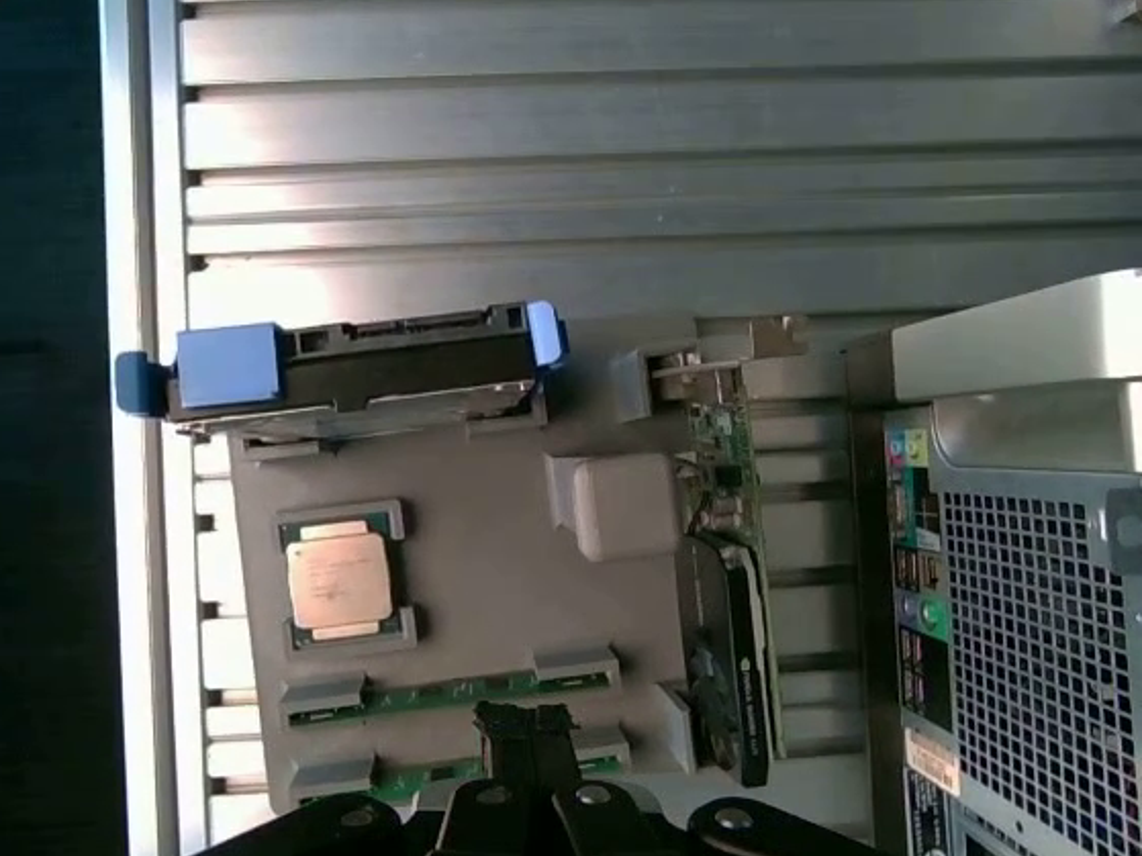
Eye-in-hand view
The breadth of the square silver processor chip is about 4.2 centimetres.
